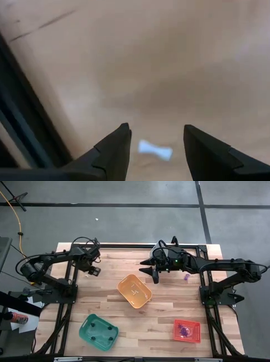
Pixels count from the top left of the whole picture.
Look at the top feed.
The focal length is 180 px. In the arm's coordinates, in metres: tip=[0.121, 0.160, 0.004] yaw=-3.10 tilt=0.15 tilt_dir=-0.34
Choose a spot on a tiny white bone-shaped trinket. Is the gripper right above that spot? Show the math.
Tiny white bone-shaped trinket: at (155, 149)
Spot straight below the gripper: (160, 122)
Offset right in the image ≈ -0.003 m
Offset up in the image ≈ -0.022 m
Image right, in the arm's axes = (cos(yaw), sin(yaw)) = (cos(-3.10), sin(-3.10)) = (-0.999, -0.042)
Image up, in the arm's axes = (-sin(yaw), cos(yaw)) = (0.042, -0.999)
Move = offset right · image right + offset up · image up = -0.003 · (-0.999, -0.042) + (-0.022) · (0.042, -0.999) = (0.002, 0.022) m
Target = tip + move = (0.121, 0.160) + (0.002, 0.022) = (0.123, 0.182) m
Distance to move = √(0.002² + 0.022²) = 0.022 m
Lined up (within 0.02 m)? 0.022 ≥ 0.02, so no
